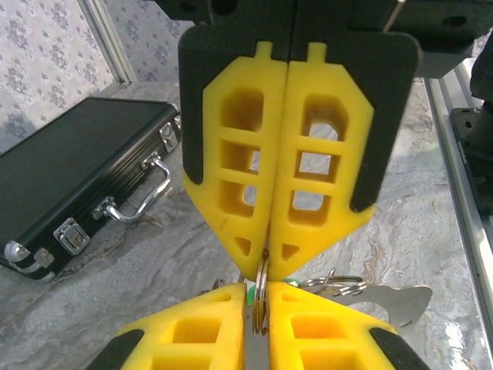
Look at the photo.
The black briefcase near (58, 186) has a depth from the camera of 35.4 centimeters.
